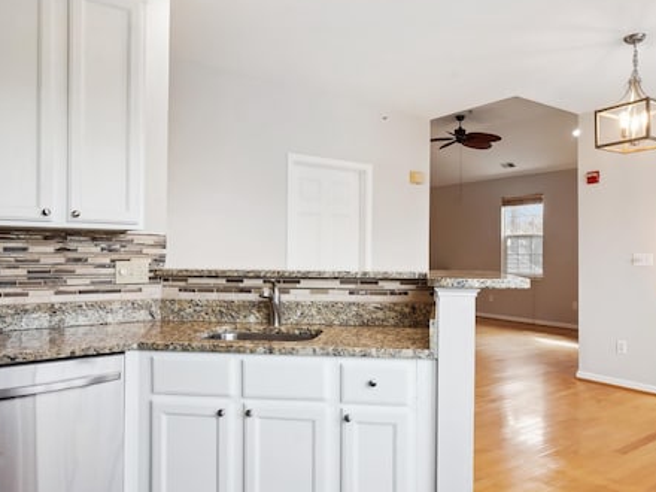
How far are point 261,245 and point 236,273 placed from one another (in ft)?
5.68

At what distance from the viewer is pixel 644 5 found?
8.54 feet

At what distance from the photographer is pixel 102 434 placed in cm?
178

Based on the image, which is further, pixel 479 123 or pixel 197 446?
pixel 479 123

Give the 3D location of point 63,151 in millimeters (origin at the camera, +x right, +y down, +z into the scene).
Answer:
(-1116, -399, 2073)

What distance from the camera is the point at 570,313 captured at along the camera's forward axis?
25.6 ft

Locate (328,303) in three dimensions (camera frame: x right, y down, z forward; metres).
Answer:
(0.01, 0.27, 2.25)

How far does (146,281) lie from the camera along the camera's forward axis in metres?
2.45

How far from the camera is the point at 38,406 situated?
1666 millimetres

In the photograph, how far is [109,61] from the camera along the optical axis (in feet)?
7.10

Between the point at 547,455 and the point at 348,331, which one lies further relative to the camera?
the point at 547,455

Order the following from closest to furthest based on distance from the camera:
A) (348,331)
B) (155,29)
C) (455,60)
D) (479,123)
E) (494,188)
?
(348,331)
(155,29)
(455,60)
(479,123)
(494,188)

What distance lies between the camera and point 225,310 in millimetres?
2338

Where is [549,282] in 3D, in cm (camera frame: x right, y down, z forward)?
(381, 63, 811)

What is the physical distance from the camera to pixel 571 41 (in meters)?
3.10

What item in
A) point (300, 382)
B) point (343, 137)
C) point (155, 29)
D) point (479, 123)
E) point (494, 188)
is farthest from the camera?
point (494, 188)

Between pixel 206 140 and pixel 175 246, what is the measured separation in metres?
0.86

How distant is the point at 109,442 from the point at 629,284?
172 inches

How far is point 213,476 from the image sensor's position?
1.79m

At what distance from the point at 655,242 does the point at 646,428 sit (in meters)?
1.66

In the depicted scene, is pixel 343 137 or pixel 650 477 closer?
pixel 650 477

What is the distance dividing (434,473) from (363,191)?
319 cm

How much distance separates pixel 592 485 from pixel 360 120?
11.1 feet
